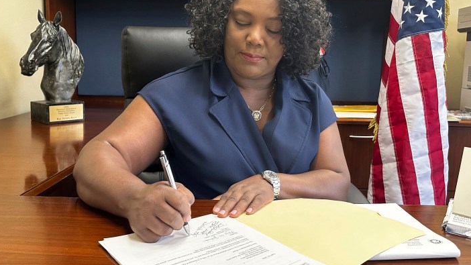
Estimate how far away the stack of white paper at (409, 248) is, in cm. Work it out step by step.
Opposite edges: (370, 259), (460, 256)
Real span: about 13.6 cm
Apparent span = sqrt((460 - 370)^2 + (259 - 256)^2) = 90 px
Focal length: about 390 px
Depth = focal length * real span / apparent span = 390 * 13.6 / 90 = 58.9 cm
